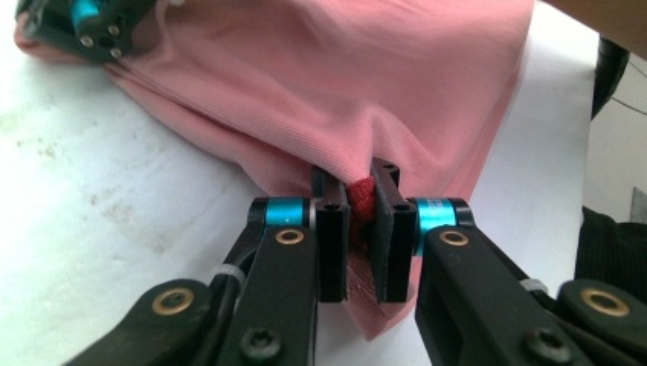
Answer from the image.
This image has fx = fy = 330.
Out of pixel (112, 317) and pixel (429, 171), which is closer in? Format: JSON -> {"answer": "pixel (112, 317)"}
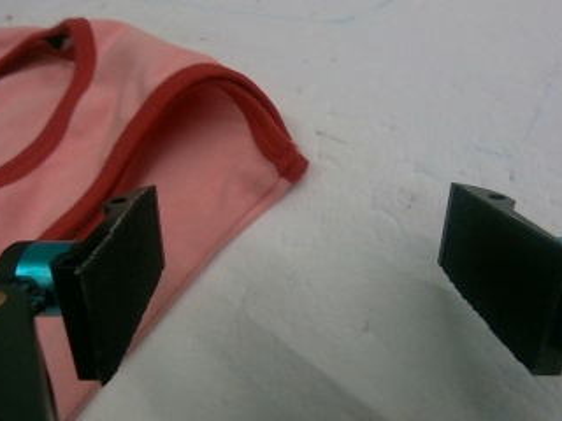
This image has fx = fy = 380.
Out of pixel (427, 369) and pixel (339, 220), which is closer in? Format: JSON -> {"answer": "pixel (427, 369)"}
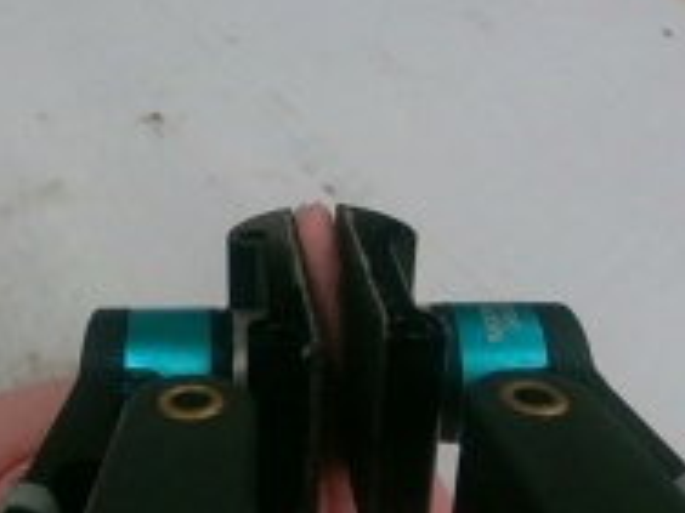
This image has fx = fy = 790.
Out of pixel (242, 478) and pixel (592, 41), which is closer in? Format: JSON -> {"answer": "pixel (242, 478)"}
